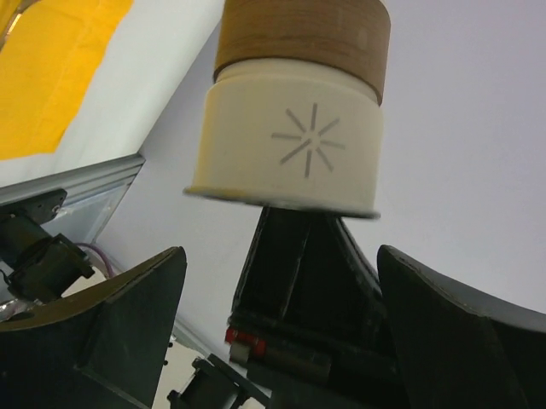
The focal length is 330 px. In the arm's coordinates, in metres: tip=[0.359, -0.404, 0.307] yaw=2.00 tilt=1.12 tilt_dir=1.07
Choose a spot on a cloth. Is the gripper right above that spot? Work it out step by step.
Cloth: at (52, 53)
Where the gripper would land: (279, 247)
Offset right in the picture ≈ -0.025 m
Offset up in the picture ≈ -0.192 m, after correcting for the viewing angle (in raw pixels, the point is above the landing spot)
Picture right, in the arm's axes = (cos(yaw), sin(yaw)) = (cos(2.00), sin(2.00)) = (-0.416, 0.909)
Picture up, in the arm's axes = (-sin(yaw), cos(yaw)) = (-0.909, -0.416)
Move = offset right · picture right + offset up · picture up = -0.025 · (-0.416, 0.909) + (-0.192) · (-0.909, -0.416) = (0.185, 0.057) m
Target = tip + move = (0.359, -0.404) + (0.185, 0.057) = (0.544, -0.347) m
Length of the move = √(0.185² + 0.057²) = 0.194 m
Lined up (within 0.02 m)? 0.194 ≥ 0.02, so no
